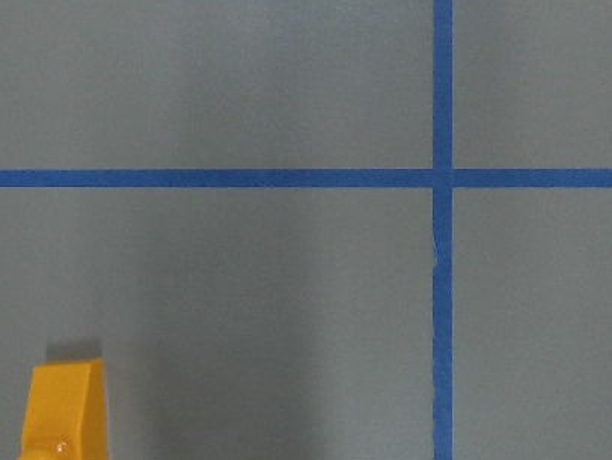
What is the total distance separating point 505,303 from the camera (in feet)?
1.20

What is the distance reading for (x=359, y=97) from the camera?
37.1 cm

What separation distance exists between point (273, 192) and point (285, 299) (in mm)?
57

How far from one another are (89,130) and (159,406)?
0.15 m

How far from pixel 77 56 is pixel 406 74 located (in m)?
0.18

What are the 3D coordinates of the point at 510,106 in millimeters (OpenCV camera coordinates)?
(106, -64, 366)

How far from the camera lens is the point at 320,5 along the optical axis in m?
0.37

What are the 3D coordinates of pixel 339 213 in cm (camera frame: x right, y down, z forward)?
(1.8, -0.9, 37.1)

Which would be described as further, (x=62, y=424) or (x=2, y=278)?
(x=2, y=278)

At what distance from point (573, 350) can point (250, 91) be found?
0.701ft

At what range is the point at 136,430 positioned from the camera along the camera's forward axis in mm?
374

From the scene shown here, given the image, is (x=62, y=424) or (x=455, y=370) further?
(x=455, y=370)

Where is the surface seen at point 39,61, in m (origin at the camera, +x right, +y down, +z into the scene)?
(-0.150, -0.095, 0.382)

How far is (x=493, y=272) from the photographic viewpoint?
1.199 feet

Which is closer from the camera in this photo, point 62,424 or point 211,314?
point 62,424

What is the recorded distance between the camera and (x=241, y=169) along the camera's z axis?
37.4 centimetres

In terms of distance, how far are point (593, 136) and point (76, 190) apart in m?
0.28

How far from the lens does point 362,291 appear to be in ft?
1.21

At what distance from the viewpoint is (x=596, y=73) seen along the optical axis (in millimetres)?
364

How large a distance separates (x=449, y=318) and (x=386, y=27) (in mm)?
157

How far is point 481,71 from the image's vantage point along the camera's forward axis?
1.206 feet
